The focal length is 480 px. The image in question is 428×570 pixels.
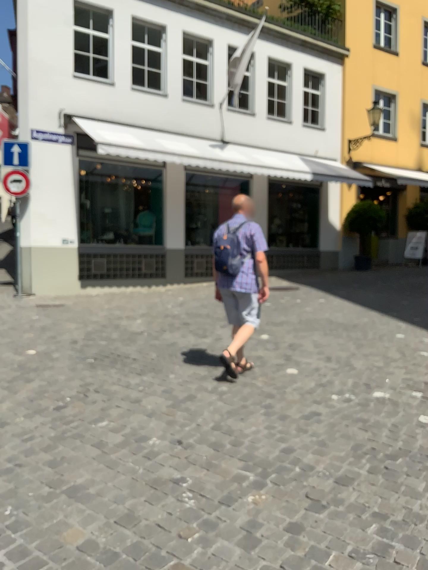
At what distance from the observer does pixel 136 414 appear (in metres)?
3.49

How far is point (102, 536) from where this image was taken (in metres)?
2.14

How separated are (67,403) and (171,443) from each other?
1.09 m

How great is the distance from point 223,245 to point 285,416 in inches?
61.1

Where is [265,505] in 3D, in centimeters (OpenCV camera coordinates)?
(25, 109, 237)

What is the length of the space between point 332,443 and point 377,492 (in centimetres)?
57

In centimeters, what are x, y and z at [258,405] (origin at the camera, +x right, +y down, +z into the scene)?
(33, 93, 367)

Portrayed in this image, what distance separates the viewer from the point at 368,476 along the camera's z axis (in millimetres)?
2664

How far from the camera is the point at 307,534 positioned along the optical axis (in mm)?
2150

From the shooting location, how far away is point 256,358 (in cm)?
491

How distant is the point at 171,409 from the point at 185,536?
1452 mm

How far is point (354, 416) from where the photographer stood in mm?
3508

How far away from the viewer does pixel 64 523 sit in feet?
7.32

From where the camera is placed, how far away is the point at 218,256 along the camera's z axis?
14.0 ft

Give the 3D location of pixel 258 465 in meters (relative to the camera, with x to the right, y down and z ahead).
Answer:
(0.25, 1.04, 2.75)

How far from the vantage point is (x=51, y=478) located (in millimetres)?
2617
